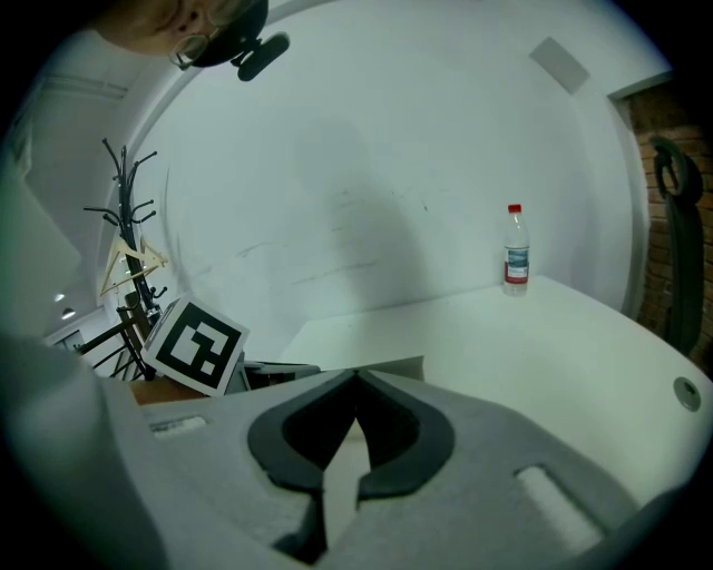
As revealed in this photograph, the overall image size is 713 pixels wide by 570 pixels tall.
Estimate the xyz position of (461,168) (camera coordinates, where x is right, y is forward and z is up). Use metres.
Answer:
(0.288, 0.363, 0.316)

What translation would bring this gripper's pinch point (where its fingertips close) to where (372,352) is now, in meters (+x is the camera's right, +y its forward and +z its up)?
(0.040, 0.230, -0.090)

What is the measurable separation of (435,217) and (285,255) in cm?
45.8

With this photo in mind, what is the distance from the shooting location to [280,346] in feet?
2.05

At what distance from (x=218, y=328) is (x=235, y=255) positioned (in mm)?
559

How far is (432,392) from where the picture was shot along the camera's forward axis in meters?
0.07

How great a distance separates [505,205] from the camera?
367mm

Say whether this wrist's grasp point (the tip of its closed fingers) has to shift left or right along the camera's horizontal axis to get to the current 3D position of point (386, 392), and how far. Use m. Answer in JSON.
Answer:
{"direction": "right", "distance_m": 0.021}

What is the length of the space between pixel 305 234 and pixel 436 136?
0.47 metres

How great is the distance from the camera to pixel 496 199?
0.37 m

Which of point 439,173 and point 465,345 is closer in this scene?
point 465,345

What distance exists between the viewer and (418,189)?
0.40 meters

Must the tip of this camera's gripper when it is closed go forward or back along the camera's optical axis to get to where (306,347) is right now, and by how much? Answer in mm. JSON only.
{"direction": "forward", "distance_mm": 305}

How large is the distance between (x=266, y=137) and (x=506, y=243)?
32.09 inches

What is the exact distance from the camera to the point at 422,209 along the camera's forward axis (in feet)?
1.36

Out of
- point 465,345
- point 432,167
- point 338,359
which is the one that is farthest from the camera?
point 432,167

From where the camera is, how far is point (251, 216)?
19.26 inches

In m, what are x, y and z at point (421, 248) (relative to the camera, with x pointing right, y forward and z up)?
(0.180, 0.444, 0.098)

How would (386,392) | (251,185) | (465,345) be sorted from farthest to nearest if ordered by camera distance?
1. (251,185)
2. (465,345)
3. (386,392)

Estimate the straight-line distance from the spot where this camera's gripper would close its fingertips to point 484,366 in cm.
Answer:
25.4

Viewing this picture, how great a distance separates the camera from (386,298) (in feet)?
1.64

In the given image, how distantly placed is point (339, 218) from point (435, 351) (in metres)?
0.40

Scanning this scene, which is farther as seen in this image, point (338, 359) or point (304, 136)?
point (304, 136)

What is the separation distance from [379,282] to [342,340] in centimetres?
19.5

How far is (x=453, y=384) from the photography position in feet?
0.69

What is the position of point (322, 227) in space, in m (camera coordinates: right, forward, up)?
(-0.099, 0.469, 0.164)

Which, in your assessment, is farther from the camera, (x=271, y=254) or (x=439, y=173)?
(x=271, y=254)
